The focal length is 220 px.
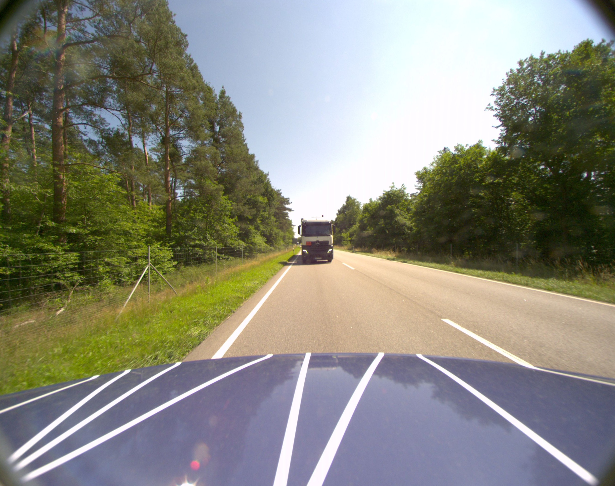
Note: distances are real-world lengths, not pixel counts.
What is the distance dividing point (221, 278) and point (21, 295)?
886cm

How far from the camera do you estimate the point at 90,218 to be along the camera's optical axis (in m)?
12.6

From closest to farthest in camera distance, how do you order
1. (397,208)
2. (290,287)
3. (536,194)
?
1. (290,287)
2. (536,194)
3. (397,208)

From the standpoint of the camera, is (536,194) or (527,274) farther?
(536,194)

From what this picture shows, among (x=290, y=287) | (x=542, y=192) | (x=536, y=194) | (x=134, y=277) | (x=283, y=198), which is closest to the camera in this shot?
(x=290, y=287)

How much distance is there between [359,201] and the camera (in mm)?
79824

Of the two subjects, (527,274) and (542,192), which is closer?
(527,274)

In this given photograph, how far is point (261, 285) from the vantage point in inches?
337

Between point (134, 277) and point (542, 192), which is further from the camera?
point (542, 192)

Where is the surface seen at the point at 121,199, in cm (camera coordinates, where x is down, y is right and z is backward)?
(-242, -999, -1149)

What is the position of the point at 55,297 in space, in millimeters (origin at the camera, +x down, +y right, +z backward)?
(2235, -10836, -9241)

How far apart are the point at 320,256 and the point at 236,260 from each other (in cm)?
1025

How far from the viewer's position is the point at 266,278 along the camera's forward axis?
32.8 feet

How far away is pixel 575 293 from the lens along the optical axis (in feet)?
19.2

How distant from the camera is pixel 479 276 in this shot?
901 centimetres

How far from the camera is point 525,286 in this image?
6.95m

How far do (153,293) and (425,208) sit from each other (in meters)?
23.7

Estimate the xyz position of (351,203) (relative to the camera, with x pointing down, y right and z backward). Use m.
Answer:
(-15.44, 15.77, -79.16)

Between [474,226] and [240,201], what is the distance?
2613 centimetres

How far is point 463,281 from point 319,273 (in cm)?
647

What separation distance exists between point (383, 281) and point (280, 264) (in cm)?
901

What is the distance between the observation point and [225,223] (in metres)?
20.2

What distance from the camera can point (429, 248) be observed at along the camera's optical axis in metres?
24.0
